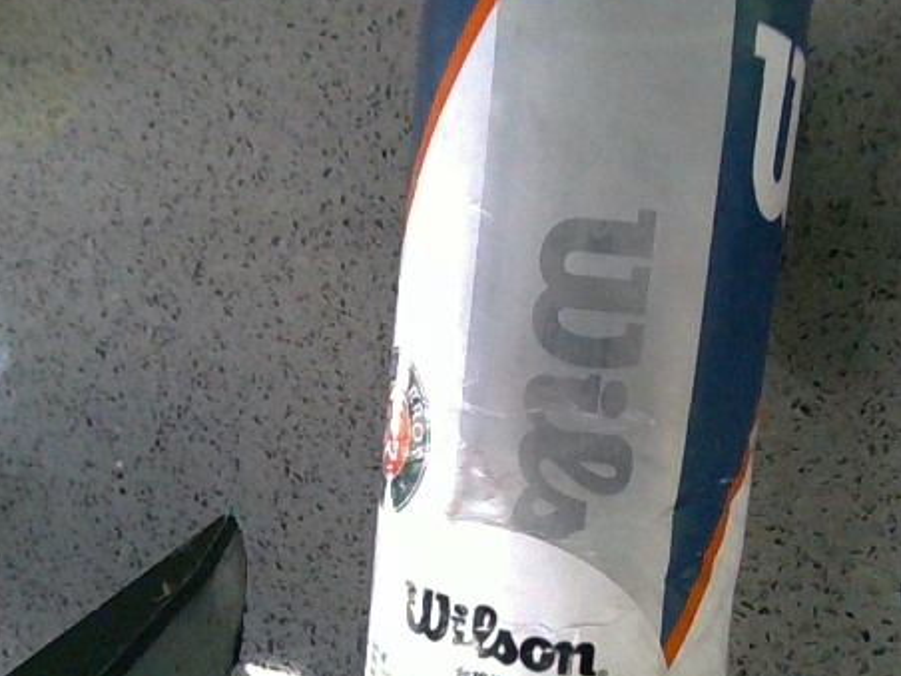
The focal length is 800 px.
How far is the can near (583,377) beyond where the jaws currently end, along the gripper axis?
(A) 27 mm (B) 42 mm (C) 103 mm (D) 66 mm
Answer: (A)
